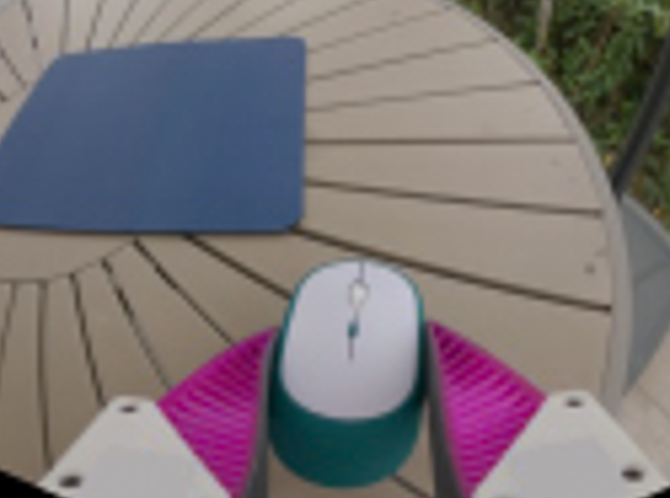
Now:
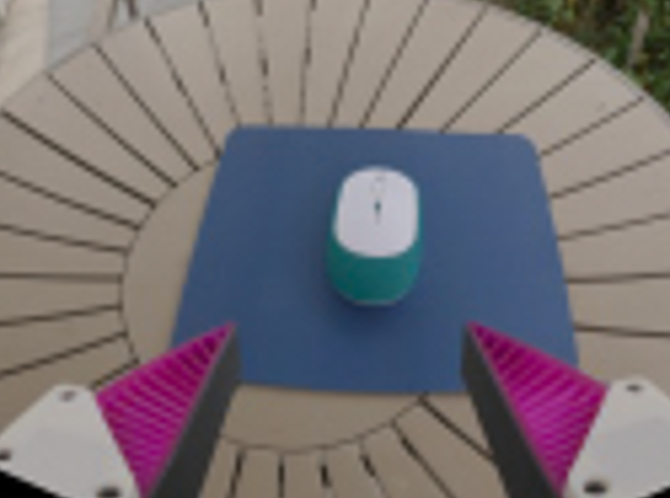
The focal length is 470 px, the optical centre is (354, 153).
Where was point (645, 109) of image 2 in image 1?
[452, 16]
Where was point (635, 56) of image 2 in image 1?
[542, 40]
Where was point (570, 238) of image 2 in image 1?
[326, 109]
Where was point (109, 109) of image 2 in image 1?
out of view
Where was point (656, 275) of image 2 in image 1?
[432, 143]
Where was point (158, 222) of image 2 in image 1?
out of view
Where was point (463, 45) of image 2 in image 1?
out of view
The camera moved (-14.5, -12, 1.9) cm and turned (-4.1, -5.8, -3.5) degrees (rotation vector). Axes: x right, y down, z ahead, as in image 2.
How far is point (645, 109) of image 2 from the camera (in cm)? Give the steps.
Same point in image 1: (452, 16)
Lens distortion: too large to triangulate
Depth ≈ 42.0 cm
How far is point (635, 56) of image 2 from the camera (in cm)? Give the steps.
Same point in image 1: (542, 40)
Lens distortion: too large to triangulate
Depth ≈ 141.1 cm
